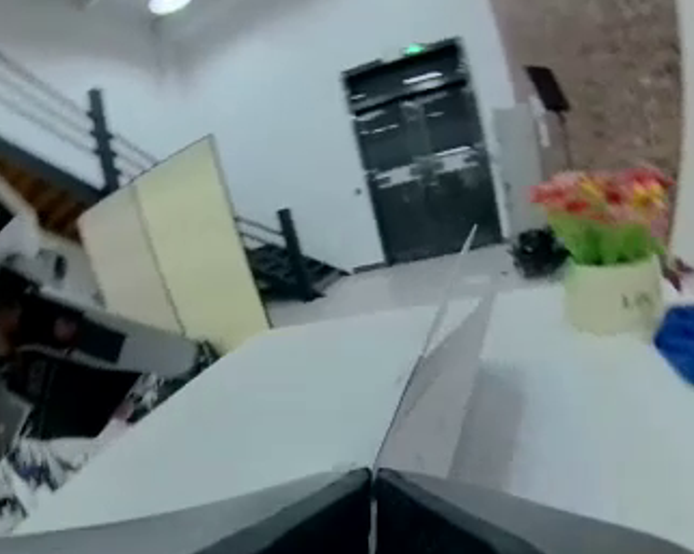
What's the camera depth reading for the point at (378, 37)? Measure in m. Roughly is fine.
roughly 4.6 m
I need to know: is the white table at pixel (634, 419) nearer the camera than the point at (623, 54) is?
yes
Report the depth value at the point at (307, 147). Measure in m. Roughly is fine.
roughly 5.3 m
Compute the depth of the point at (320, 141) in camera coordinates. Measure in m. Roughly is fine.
roughly 5.3 m
